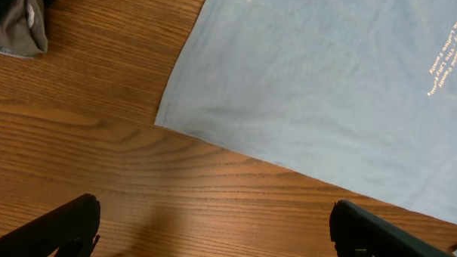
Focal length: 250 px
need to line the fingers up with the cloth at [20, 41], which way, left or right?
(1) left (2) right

(1)

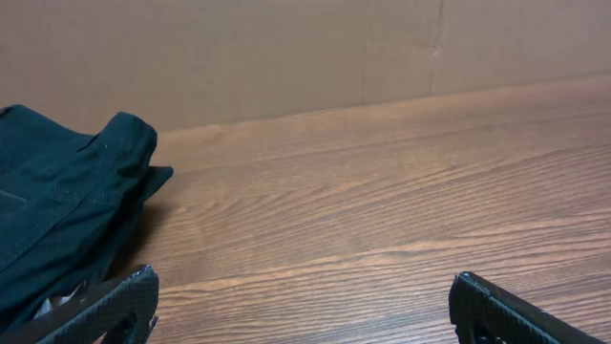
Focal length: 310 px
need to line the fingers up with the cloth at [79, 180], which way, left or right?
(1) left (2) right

(1)

